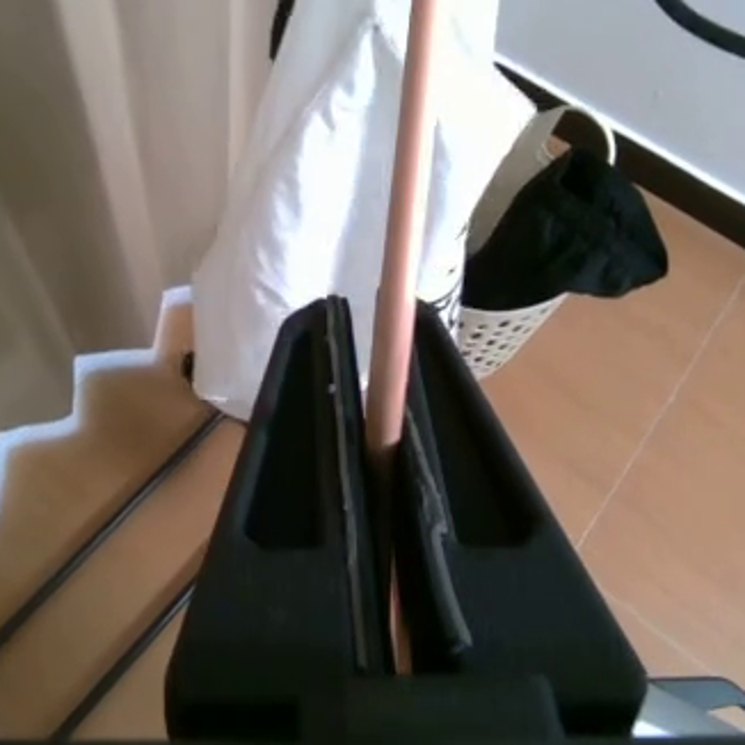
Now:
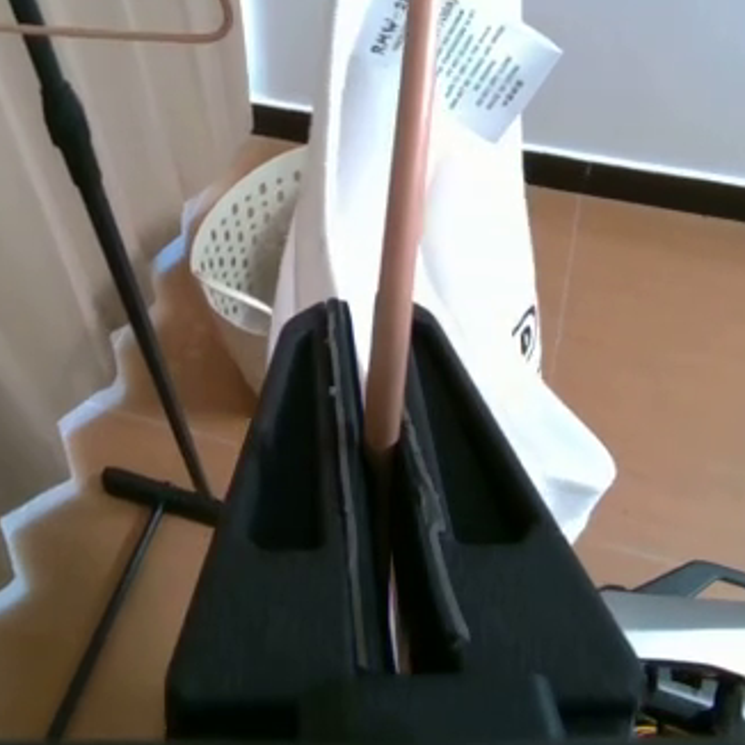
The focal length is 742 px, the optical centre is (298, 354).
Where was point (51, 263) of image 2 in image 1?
[210, 149]
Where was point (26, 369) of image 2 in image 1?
[152, 241]
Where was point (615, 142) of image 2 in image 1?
out of view
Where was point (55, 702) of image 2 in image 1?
[76, 551]
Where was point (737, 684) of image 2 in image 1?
out of view
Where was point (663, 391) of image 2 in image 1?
out of view
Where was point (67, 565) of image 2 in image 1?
[126, 432]
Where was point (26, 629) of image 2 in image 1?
[71, 475]
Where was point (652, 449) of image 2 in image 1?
[720, 542]
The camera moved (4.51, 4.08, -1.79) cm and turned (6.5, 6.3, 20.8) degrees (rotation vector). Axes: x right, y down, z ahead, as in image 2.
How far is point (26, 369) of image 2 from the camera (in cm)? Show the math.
Same point in image 1: (152, 241)
Lens distortion: small
Without the rotation = (152, 241) rotated by (-6.5, -6.3, -20.8) degrees = (52, 397)
Shift in y = 397 - 369 = 28 px
Pixels from centre = 397 - 354 = 43 px
Depth = (focal length * move down - pixels from centre * move ahead) / shift = (742 * 4.08 - 43 * (-1.79)) / 28 = (3027.36 - (-76.97)) / 28 = 3104.33 / 28 = 110.9 cm
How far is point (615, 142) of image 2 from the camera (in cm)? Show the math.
Same point in image 1: out of view, so can't triangulate
Depth by eye: about 155.0 cm
